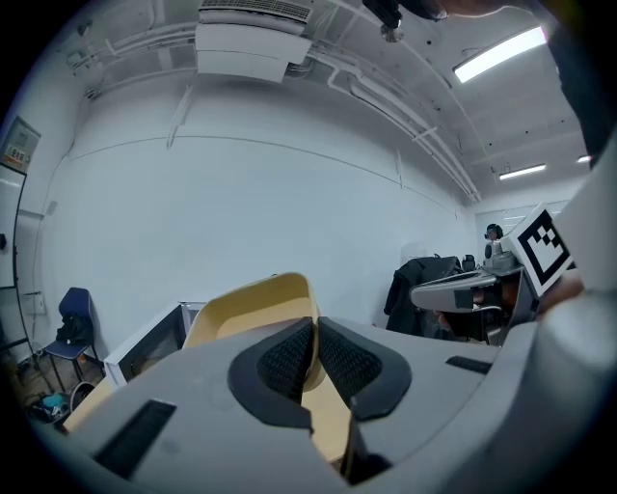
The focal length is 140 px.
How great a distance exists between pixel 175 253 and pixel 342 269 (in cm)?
128.8

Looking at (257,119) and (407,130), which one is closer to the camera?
(257,119)

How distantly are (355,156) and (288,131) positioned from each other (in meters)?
0.755

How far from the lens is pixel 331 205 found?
1.256 meters

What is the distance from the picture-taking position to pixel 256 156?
3.339 ft

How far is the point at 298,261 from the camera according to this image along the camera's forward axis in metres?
1.111

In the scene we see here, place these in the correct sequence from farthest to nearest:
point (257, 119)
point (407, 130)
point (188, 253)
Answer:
1. point (407, 130)
2. point (257, 119)
3. point (188, 253)

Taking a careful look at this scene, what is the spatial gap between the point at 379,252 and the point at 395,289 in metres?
0.793

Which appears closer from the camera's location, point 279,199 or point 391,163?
point 279,199

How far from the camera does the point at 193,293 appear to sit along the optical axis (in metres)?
0.799

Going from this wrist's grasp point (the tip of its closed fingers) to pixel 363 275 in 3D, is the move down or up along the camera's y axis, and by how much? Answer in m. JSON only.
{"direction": "down", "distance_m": 0.230}

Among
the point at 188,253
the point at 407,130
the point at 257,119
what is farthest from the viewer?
the point at 407,130

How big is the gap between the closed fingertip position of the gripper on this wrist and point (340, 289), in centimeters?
121.0

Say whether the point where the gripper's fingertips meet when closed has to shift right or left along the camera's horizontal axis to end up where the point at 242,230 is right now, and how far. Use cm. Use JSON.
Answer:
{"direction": "left", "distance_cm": 47.8}

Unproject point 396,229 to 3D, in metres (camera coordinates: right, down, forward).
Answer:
(1.049, -0.208, 1.602)

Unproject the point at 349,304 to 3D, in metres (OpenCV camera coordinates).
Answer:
(0.367, 0.538, 1.269)

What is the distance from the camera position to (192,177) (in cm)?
81.6

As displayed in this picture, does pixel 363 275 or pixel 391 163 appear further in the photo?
pixel 391 163

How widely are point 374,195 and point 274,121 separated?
126.8 cm

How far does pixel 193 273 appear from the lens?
0.808 m

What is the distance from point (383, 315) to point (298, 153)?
1868 millimetres

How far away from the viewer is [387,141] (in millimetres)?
1691

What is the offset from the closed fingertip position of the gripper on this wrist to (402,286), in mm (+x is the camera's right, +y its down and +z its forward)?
(484, 158, 575)

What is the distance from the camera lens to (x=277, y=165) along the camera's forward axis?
1082mm

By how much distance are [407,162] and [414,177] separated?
0.251m

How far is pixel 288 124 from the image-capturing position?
3.723 feet

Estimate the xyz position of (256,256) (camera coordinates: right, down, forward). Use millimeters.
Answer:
(-373, 69, 992)
